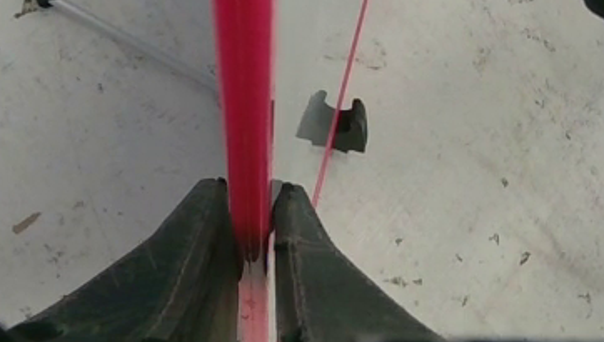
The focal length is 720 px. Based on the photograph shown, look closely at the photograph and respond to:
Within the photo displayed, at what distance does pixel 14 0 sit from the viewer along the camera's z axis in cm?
29.8

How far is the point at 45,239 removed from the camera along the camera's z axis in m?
0.28

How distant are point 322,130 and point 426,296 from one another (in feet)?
0.33

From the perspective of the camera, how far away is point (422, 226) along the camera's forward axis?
15.31 inches

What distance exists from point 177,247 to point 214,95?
0.793 feet

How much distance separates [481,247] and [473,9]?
157 millimetres

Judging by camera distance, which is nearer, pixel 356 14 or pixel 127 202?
pixel 127 202

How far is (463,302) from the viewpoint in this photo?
0.39 m

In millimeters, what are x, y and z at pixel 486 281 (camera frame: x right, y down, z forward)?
(100, 59, 403)

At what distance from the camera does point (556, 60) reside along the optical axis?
1.624 feet

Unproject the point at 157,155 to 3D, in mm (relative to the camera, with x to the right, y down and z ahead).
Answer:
(-63, -7, 316)

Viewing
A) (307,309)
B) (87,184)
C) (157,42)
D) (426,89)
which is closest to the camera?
(307,309)

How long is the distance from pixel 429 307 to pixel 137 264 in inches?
11.69

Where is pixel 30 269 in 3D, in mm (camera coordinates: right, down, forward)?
(-103, 37, 275)

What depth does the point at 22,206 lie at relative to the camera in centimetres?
27.9

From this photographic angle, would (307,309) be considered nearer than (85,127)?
Yes

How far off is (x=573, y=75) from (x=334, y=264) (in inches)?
17.66

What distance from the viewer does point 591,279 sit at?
45.1 centimetres

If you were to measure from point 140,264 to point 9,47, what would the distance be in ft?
0.74

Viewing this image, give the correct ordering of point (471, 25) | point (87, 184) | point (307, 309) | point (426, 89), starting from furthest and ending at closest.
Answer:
1. point (471, 25)
2. point (426, 89)
3. point (87, 184)
4. point (307, 309)

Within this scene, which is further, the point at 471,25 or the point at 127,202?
the point at 471,25

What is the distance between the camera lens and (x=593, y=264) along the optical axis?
17.93 inches

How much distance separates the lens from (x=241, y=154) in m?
0.09
